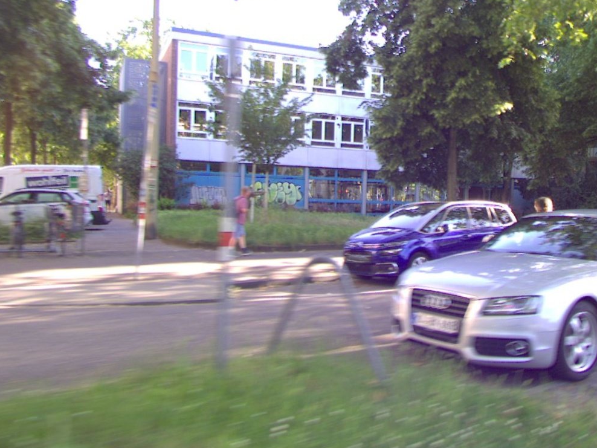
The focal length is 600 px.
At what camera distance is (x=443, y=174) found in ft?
84.1

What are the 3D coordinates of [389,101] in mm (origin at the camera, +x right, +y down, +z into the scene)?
(3590, -4651, 23224)

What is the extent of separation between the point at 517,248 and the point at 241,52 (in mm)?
3166

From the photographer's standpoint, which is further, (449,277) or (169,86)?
(169,86)

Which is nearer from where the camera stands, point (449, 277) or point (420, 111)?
point (449, 277)

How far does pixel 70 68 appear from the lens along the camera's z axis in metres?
18.9

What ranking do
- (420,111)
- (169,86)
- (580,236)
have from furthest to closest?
(169,86) > (420,111) > (580,236)

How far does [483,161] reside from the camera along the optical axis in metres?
25.7

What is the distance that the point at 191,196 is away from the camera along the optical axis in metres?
40.6

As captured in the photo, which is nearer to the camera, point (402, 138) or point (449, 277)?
point (449, 277)

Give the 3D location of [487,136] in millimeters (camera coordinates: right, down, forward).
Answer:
(8288, -3655, 25420)

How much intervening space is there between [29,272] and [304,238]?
7257 mm

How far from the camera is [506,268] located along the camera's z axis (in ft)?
16.2

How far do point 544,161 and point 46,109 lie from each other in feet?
80.6

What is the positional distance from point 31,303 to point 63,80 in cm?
1282

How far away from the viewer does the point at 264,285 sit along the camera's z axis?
11.5m

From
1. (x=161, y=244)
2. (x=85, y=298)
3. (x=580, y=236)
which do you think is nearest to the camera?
(x=580, y=236)

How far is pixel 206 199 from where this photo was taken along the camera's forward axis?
35313 mm

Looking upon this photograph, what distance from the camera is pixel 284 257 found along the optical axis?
14.7 meters

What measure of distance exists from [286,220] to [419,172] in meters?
7.18

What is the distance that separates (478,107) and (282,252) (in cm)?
878

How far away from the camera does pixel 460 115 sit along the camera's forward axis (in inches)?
773

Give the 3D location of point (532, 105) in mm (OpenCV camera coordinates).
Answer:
(8809, -4294, 21691)
